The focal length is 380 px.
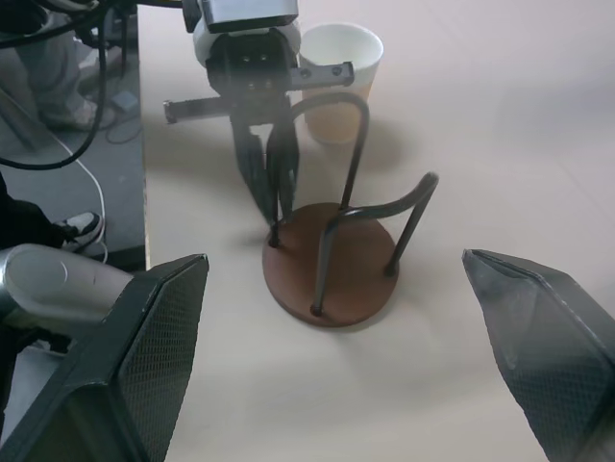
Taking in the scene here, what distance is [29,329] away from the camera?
409 mm

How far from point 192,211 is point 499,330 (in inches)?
10.42

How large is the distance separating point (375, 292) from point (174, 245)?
0.509 ft

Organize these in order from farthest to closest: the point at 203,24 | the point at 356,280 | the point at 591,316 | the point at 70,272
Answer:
the point at 70,272 → the point at 356,280 → the point at 203,24 → the point at 591,316

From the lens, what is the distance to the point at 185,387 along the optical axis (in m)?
0.081

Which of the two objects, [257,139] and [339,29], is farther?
[339,29]

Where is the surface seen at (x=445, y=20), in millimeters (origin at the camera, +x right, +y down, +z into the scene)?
(188, -277, 494)

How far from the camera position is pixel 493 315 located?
0.088 metres

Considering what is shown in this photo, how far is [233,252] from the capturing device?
28.9 cm

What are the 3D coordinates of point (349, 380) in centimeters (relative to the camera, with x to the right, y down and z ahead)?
(3.0, 9.6, 24.3)

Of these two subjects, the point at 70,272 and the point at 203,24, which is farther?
the point at 70,272

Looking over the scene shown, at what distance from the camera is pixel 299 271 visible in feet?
0.911

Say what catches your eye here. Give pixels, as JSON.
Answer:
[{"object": "wire cup holder", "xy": [332, 260]}]

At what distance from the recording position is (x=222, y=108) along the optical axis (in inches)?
8.69

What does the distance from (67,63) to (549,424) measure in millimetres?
1571

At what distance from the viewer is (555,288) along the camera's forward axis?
2.75 inches

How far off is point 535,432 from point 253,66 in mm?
198

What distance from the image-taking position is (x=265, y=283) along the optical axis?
0.907 feet
